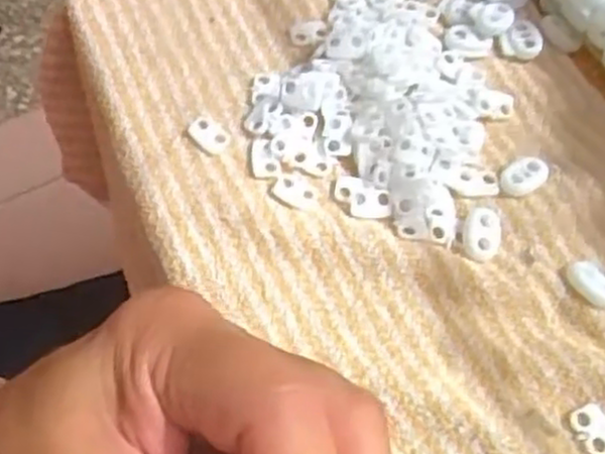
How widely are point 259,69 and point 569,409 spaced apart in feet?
0.65

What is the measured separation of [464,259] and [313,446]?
177 millimetres

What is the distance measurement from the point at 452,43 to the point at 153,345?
252mm

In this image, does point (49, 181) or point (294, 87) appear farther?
point (49, 181)

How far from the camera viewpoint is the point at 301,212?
320 mm

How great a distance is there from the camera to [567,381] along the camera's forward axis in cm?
29.4

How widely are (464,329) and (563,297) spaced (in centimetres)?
4.2

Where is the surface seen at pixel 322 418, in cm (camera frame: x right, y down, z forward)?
(0.4, 4.0, 15.8)

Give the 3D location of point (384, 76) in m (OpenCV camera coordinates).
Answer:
(0.036, -0.067, 0.339)

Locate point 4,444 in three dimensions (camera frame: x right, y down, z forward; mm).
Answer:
(-65, 47, 162)

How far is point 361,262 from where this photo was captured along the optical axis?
0.31 m

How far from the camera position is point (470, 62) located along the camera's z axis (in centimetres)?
36.3

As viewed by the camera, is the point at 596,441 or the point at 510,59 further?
the point at 510,59

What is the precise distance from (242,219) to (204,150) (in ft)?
0.13

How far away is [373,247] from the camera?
1.023ft

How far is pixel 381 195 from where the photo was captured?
0.32 meters

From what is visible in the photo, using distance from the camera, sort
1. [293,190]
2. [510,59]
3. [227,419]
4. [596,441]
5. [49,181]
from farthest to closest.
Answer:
1. [49,181]
2. [510,59]
3. [293,190]
4. [596,441]
5. [227,419]

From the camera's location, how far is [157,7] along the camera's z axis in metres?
0.37

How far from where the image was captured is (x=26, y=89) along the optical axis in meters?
0.95

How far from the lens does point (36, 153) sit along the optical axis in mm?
892

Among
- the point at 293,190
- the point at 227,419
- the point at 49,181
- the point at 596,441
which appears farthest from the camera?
the point at 49,181

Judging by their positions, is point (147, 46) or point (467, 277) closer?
point (467, 277)

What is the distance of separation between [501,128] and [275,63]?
108mm
